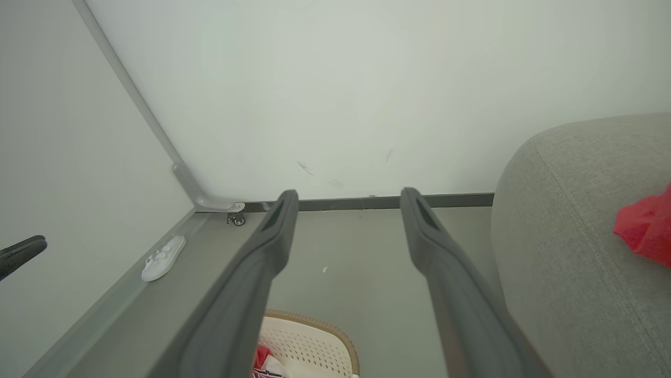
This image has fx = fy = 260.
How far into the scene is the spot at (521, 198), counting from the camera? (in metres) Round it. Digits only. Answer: 0.34
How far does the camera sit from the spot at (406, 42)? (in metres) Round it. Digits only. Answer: 0.52
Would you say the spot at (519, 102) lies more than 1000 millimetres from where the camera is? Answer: No.
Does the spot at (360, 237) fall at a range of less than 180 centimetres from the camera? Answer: Yes.
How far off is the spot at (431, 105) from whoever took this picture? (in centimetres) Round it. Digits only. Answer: 58
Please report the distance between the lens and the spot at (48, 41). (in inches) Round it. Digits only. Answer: 23
